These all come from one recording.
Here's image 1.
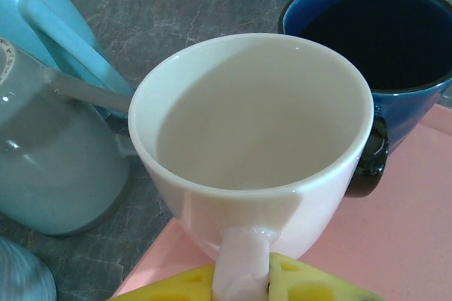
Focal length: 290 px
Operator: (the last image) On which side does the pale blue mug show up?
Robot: left
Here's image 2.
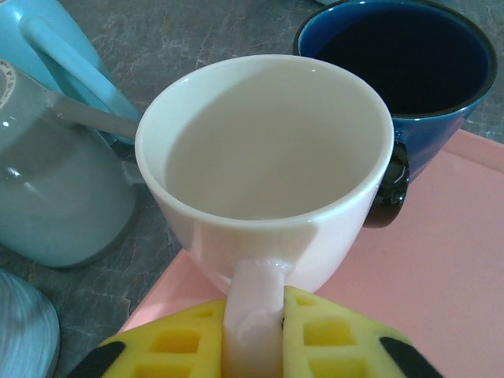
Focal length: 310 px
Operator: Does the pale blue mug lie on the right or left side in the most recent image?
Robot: left
